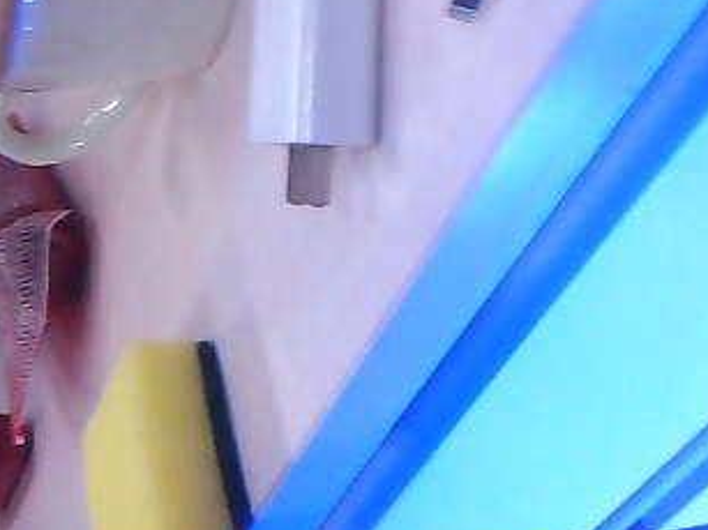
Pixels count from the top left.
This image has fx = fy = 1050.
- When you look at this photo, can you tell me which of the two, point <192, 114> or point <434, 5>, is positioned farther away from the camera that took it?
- Point <192, 114>.
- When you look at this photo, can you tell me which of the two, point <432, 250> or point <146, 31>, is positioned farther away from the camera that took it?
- Point <146, 31>.
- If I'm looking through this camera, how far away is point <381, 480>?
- Roughly 14 in.
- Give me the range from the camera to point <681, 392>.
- Roughly 15 in.
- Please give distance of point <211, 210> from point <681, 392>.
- Roughly 7 in.
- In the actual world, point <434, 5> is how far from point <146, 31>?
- Roughly 5 in.
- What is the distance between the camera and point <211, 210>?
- Roughly 15 in.
